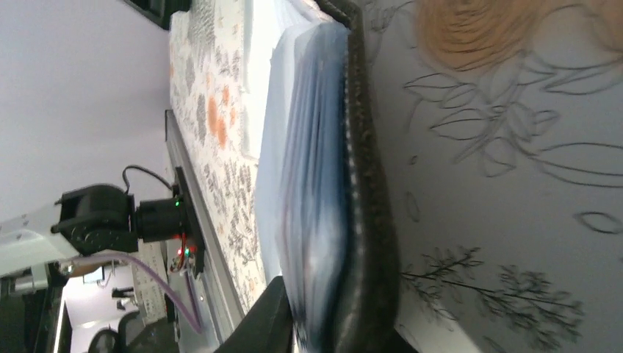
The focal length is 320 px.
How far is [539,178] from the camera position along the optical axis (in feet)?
0.224

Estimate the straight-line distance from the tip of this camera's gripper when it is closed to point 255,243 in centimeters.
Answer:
15.2

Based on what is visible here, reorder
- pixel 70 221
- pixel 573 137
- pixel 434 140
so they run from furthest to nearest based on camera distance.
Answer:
pixel 70 221 → pixel 434 140 → pixel 573 137

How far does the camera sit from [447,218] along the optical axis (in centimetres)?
9.0

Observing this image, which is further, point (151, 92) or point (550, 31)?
point (151, 92)

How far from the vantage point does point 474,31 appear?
0.258ft

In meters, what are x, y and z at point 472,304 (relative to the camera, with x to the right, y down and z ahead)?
(0.043, 0.034, 0.085)

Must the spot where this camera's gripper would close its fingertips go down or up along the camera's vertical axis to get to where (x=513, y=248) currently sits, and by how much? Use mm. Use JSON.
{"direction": "up", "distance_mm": 18}

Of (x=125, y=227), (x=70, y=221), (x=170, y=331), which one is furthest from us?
(x=170, y=331)

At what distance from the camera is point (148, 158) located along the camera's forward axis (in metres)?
0.727

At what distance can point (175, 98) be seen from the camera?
1.850 ft

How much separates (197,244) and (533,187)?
1.293 feet

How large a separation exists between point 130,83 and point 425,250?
2.281 ft

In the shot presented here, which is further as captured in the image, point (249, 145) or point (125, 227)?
point (125, 227)

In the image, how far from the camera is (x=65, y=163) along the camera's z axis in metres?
0.648

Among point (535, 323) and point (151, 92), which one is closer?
point (535, 323)

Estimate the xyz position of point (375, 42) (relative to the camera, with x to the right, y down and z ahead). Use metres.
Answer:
(0.022, -0.048, 0.109)

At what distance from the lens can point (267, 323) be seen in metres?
0.065

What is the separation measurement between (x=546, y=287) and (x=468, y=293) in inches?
0.81

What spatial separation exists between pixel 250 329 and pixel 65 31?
2.260 ft

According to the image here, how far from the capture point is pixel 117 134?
667 mm

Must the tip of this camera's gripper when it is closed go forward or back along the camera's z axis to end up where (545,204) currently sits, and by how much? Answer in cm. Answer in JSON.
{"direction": "back", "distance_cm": 2.8}

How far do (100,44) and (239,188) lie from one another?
514 mm

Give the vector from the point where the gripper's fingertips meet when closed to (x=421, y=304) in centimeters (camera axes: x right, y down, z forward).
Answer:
(3.3, 0.6, 0.5)

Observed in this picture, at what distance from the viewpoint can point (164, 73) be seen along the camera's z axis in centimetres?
64.4

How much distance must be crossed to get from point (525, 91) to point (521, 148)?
0.041 feet

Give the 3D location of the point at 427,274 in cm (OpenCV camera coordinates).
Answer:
(3.6, 2.9, 9.7)
